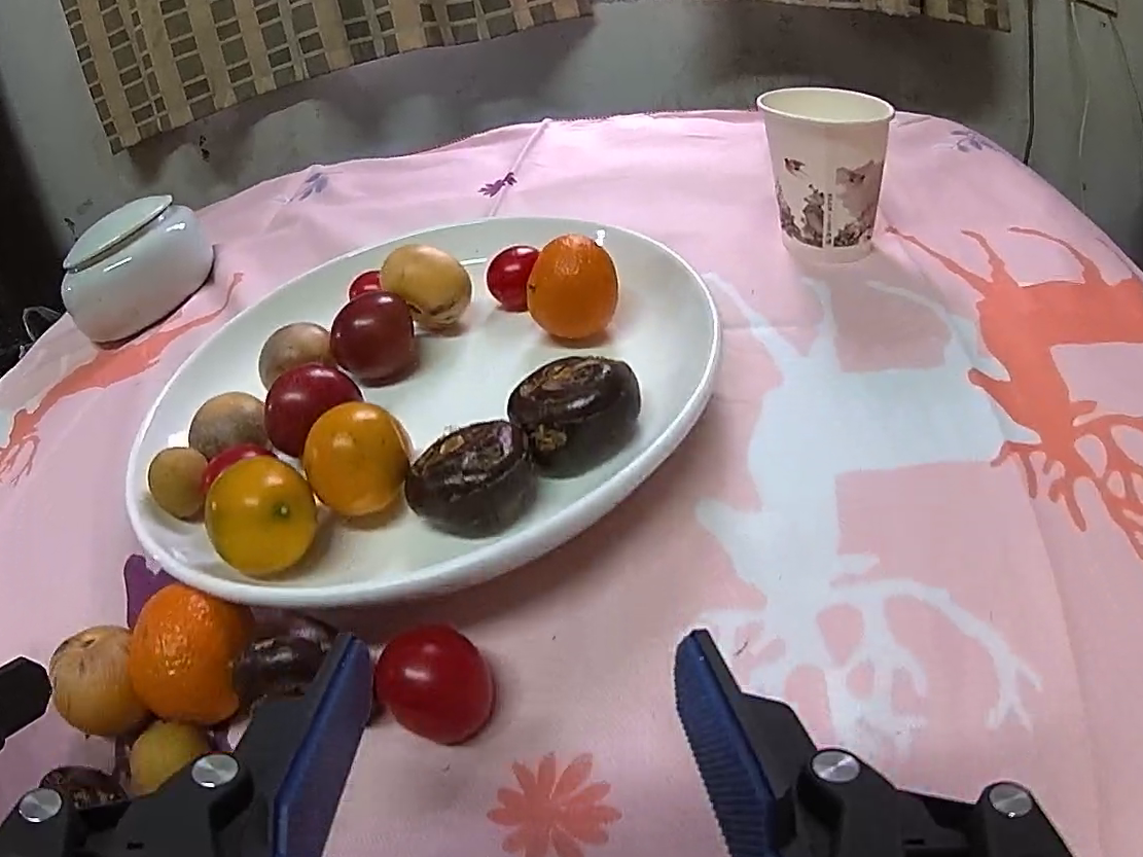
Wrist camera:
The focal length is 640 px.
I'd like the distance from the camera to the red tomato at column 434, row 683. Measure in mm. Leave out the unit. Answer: 156
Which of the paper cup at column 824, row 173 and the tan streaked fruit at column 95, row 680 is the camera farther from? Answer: paper cup
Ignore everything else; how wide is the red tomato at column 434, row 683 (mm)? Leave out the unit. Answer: 34
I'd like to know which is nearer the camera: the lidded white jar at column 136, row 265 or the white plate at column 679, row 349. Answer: white plate
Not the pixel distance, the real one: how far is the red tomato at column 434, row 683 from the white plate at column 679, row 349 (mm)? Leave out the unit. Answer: 157
